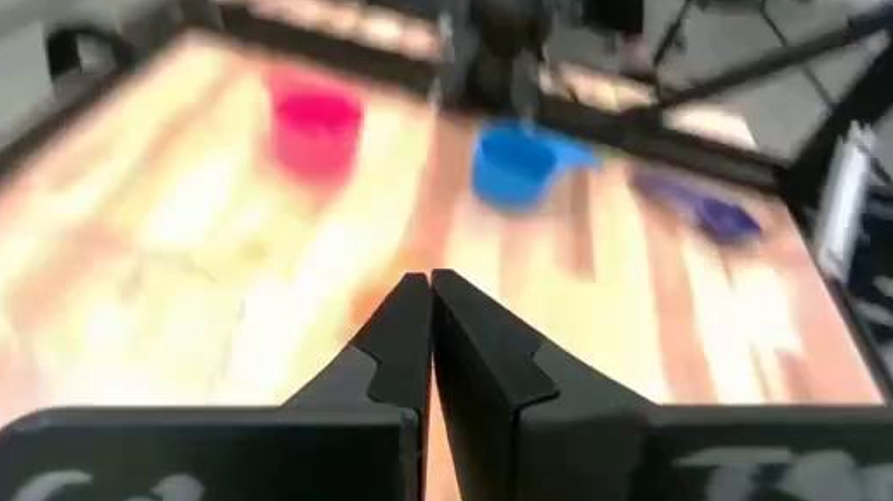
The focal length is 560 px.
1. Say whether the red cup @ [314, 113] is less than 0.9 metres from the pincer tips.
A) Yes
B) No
A)
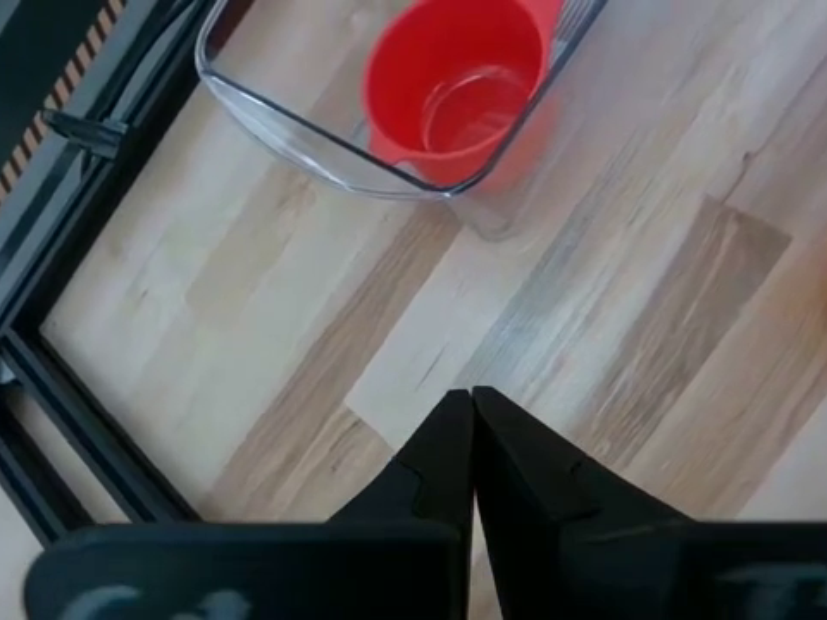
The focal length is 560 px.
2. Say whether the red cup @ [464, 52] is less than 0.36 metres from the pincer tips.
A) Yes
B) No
A)
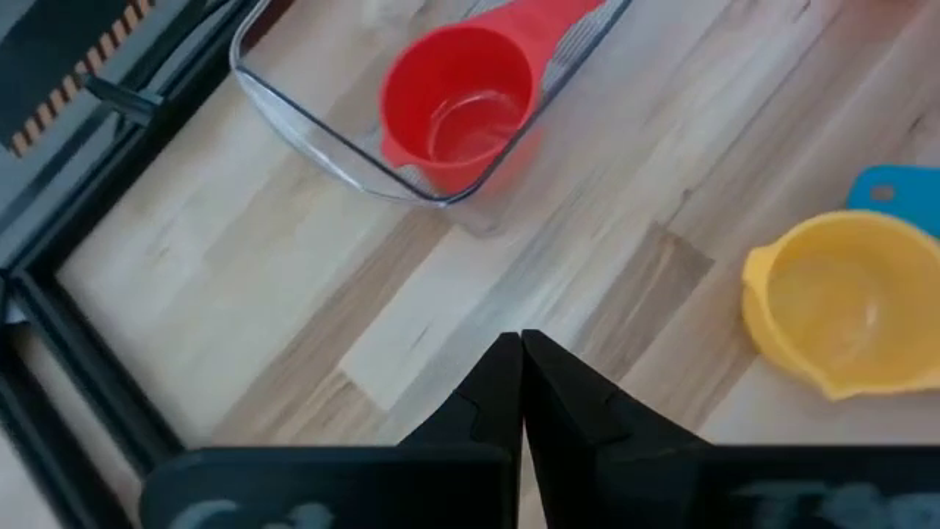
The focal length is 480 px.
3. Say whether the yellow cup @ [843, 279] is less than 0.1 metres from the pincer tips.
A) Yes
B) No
B)
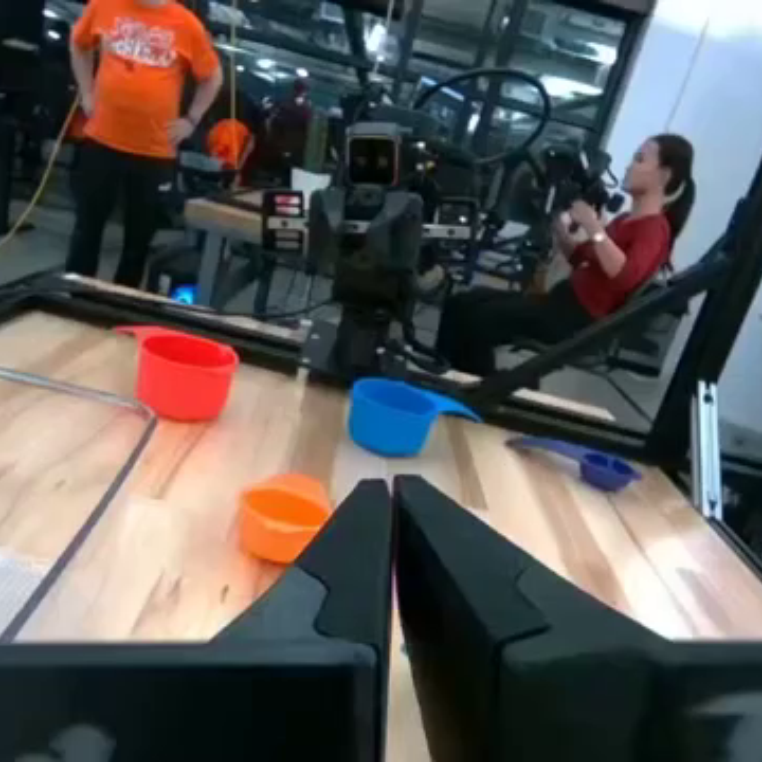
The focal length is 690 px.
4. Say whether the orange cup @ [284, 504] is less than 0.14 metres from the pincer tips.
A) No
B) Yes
A)
